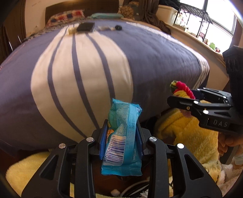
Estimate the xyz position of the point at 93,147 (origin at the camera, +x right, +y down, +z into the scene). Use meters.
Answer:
(-0.025, 0.043, 0.072)

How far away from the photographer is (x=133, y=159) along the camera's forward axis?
7.5 centimetres

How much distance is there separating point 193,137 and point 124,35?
16.18 inches

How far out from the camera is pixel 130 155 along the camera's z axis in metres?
0.075

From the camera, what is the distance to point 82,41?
211 millimetres

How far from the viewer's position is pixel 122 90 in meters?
0.186

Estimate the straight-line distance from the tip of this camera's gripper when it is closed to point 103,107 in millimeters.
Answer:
77

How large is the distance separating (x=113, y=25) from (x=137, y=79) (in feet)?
1.866

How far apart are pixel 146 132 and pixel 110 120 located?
44mm

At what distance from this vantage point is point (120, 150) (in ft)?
0.254

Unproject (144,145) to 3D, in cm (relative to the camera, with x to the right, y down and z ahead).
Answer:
(2.0, 4.0, 7.2)

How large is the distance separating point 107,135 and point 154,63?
0.627ft

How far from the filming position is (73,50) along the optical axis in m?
0.168

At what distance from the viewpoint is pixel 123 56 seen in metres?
0.179

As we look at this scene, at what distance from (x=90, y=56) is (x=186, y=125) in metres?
0.404

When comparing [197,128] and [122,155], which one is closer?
[122,155]

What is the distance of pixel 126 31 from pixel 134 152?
433mm

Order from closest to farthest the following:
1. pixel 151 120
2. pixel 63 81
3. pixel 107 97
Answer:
pixel 63 81, pixel 107 97, pixel 151 120

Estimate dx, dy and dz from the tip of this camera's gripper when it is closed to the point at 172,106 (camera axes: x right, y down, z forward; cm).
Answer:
(8.0, -2.2, 0.3)

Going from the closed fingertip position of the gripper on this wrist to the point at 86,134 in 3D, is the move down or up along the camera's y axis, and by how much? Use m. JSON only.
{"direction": "down", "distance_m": 0.077}

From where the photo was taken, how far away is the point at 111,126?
106 mm

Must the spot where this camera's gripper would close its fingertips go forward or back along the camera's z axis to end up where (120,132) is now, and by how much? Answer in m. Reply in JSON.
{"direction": "back", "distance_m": 0.041}

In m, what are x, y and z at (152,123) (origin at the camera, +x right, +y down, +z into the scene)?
(0.195, 0.162, 0.561)

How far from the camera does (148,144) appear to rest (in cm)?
7.3

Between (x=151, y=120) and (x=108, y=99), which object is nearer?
(x=108, y=99)

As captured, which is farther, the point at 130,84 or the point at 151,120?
the point at 151,120

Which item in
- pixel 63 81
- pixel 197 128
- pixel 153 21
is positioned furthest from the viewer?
pixel 153 21
